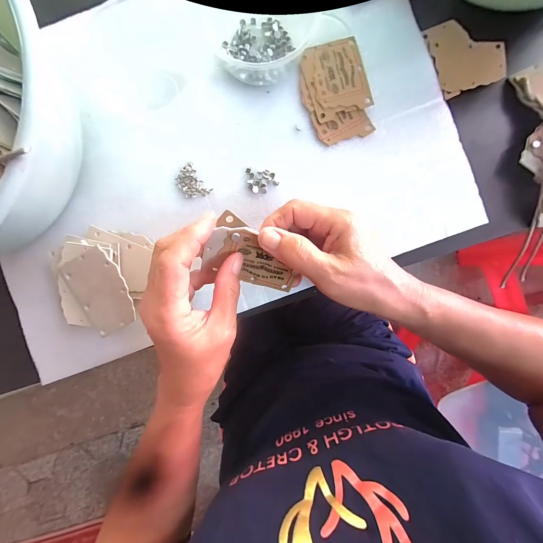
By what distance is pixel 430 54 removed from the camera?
0.864ft

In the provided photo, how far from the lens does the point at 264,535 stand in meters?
0.16

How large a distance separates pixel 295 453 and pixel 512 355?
7.98 inches

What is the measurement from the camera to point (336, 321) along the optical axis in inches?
16.28

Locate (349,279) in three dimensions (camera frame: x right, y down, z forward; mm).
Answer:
(55, 6, 171)

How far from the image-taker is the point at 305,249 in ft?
0.56

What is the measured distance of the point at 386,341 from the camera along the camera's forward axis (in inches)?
16.21

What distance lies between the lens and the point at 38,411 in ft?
3.37

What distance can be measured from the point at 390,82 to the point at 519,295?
0.91 m

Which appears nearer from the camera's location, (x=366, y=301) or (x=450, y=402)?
(x=366, y=301)

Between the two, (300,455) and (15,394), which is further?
(15,394)

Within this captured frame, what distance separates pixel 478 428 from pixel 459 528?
52.6cm

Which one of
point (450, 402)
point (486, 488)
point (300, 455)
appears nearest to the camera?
point (486, 488)

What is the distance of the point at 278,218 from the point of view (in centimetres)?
19.2

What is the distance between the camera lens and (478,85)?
0.26 m

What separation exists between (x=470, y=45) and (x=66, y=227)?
484 mm

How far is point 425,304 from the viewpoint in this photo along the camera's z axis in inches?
7.15

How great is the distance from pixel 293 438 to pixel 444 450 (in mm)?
123

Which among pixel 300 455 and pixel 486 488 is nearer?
pixel 486 488

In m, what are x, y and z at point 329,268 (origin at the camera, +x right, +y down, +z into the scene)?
(0.041, -0.002, 0.171)

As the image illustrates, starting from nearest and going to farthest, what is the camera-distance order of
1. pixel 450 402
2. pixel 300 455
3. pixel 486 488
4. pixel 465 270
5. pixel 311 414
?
pixel 486 488 → pixel 300 455 → pixel 311 414 → pixel 450 402 → pixel 465 270

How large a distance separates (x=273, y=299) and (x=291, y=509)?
0.540 ft

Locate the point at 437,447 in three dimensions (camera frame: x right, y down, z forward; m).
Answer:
(0.121, 0.129, 0.176)
